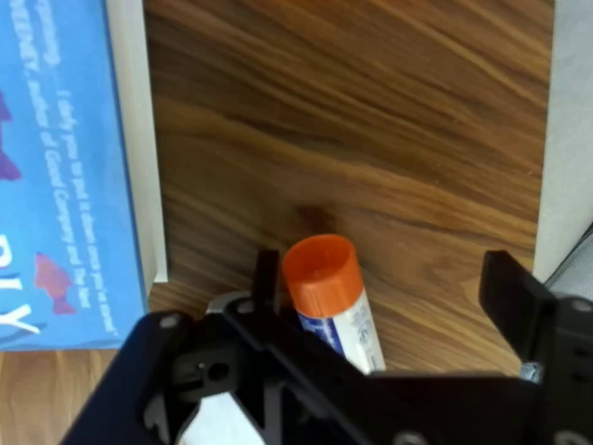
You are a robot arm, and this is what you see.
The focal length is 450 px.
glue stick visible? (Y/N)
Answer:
Y.
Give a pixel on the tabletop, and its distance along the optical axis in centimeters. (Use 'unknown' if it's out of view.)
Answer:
(405, 155), 15 centimeters
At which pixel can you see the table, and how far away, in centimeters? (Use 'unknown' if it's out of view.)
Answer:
(394, 123), 14 centimeters
